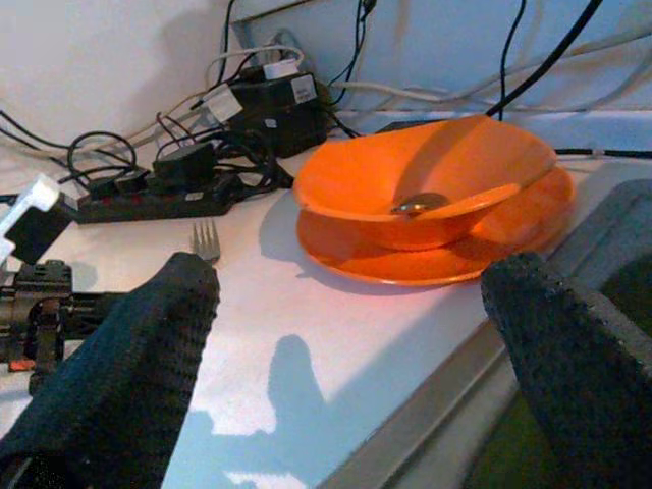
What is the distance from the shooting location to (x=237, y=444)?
0.666 feet

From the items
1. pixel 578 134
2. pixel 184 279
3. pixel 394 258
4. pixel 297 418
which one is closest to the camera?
pixel 184 279

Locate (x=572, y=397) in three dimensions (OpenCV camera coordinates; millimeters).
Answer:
(43, 26, 72)

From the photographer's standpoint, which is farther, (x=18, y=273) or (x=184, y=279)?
(x=18, y=273)

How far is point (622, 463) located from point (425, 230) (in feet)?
0.712

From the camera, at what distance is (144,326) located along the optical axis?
0.068 metres

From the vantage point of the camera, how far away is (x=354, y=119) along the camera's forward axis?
0.611 m

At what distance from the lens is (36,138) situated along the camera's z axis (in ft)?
1.955

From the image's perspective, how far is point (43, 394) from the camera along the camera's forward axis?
0.058 m

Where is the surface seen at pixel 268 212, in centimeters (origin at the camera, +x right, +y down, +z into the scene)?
(-6.5, -3.9, 45.3)

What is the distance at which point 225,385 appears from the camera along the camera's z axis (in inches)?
9.41

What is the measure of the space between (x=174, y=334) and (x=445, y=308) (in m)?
0.208

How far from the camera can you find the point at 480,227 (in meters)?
0.309

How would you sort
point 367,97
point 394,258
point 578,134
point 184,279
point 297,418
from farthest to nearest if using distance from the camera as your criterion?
1. point 367,97
2. point 578,134
3. point 394,258
4. point 297,418
5. point 184,279

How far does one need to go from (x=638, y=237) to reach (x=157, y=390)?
31.6 centimetres

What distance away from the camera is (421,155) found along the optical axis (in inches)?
14.95

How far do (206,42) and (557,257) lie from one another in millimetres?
698

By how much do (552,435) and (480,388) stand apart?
0.130 metres

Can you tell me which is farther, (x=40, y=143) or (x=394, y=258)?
(x=40, y=143)

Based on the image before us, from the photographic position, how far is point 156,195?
0.510 meters

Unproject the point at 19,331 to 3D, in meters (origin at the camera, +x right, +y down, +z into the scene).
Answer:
(-0.175, 0.047, 0.232)

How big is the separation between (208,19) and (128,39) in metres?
0.146
